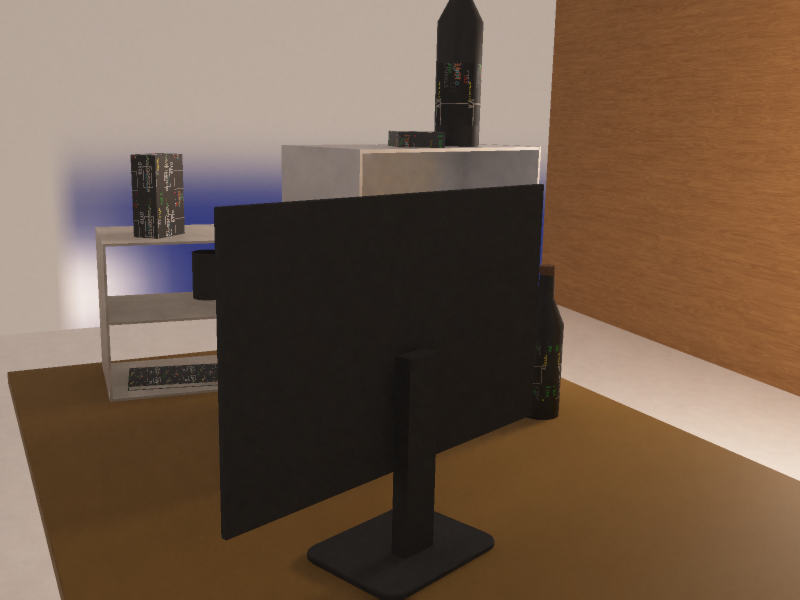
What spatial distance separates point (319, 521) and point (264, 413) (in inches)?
14.35

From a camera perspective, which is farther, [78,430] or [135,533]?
[78,430]

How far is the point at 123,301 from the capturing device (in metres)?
1.914

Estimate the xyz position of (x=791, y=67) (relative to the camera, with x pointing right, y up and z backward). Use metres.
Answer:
(2.096, 1.245, -4.631)

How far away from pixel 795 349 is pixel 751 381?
0.348 m

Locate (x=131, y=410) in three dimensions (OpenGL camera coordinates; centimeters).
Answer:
(-52.7, -21.7, -169.9)

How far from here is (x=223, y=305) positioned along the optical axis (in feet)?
2.892

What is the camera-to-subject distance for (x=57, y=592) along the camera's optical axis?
2.632 m

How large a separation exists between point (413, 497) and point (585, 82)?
5765mm

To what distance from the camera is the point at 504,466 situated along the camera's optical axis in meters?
1.464

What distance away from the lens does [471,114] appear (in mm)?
1650

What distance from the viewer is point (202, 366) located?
6.415ft

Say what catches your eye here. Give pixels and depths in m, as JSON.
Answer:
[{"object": "box", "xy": [416, 139], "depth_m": 1.550}, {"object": "mug", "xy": [203, 274], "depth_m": 1.931}]

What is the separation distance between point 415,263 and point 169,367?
3.363 ft

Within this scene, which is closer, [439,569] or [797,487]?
[439,569]

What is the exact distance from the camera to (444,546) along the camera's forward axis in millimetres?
1164

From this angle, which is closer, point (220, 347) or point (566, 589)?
point (220, 347)

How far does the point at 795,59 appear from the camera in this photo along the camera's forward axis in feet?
15.103
